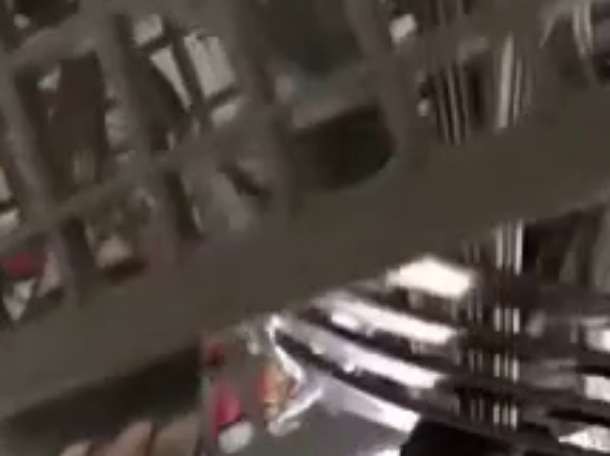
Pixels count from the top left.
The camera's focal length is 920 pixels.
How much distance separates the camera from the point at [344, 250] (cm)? The camera is 7.0 cm from the point at [344, 250].
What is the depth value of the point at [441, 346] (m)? About 0.094 m from the camera.
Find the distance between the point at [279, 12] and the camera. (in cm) 7.5 cm from the camera.
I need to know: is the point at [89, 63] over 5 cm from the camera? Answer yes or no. Yes.
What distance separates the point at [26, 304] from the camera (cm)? That's 8.5 cm.
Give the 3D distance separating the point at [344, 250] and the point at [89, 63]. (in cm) ~3.0 cm
